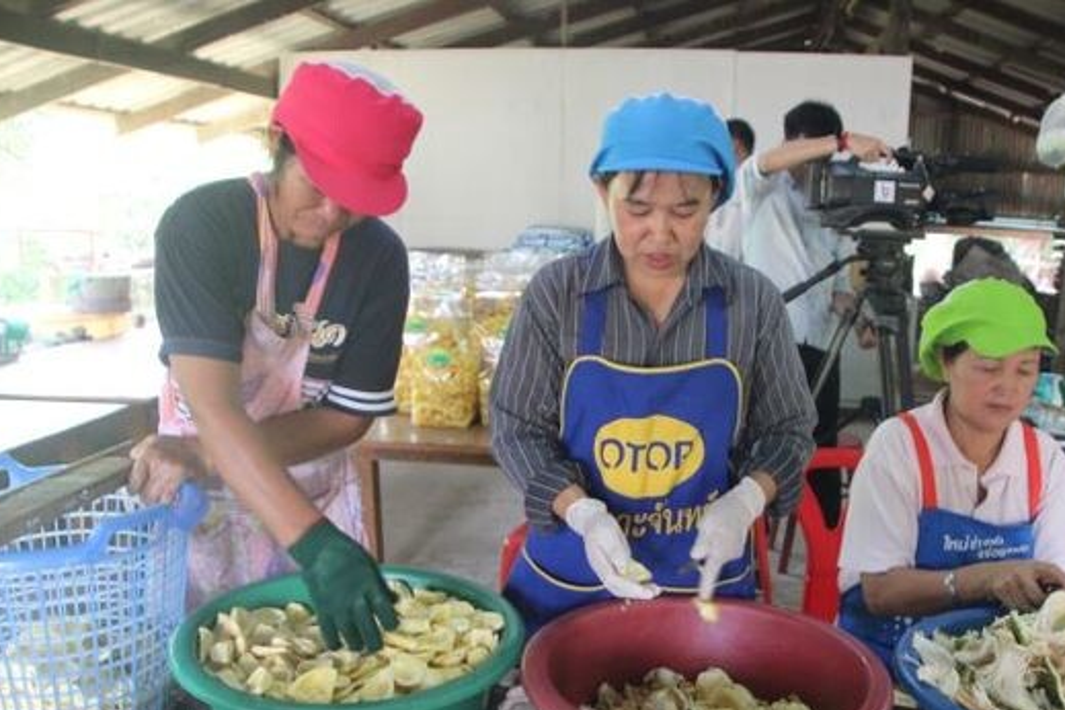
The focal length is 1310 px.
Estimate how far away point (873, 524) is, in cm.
232.7
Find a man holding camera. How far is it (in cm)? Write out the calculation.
Location: (803, 249)
Edges: (795, 109), (827, 520)
Span in pixels = sqrt((827 - 795)**2 + (520 - 109)**2) = 412 px
True span ~ 128.8 cm
Depth = focal length * true span / span in pixels = 1310 * 128.8 / 412 = 409.5 cm
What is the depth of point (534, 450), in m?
2.14
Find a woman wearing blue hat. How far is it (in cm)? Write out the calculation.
Location: (647, 386)
Edges: (626, 596), (676, 99)
Span in pixels = sqrt((676 - 626)**2 + (596 - 99)**2) = 500 px
True span ~ 81.9 cm
Depth = focal length * true span / span in pixels = 1310 * 81.9 / 500 = 214.6 cm
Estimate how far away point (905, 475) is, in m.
2.34
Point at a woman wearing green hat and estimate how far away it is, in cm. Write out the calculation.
Location: (959, 481)
Edges: (889, 661), (1016, 288)
Span in pixels = sqrt((1016 - 889)**2 + (661 - 288)**2) = 394 px
True span ~ 70.5 cm
Depth = focal length * true span / span in pixels = 1310 * 70.5 / 394 = 234.4 cm
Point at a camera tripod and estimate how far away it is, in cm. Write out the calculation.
Location: (881, 314)
Edges: (873, 230), (879, 419)
Span in pixels = sqrt((879 - 873)**2 + (419 - 230)**2) = 189 px
True span ~ 51.1 cm
Depth = focal length * true span / span in pixels = 1310 * 51.1 / 189 = 354.2 cm
